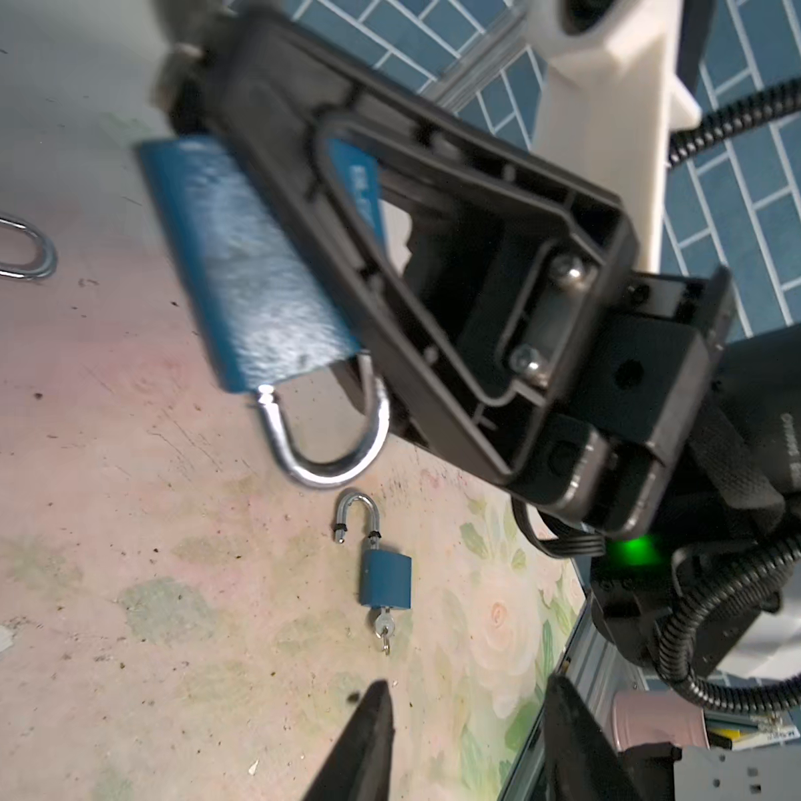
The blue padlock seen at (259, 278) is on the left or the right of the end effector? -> left
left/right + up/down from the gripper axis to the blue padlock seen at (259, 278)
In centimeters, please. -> 3 left, then 8 up
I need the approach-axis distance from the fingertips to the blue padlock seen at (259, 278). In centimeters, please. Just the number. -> 1
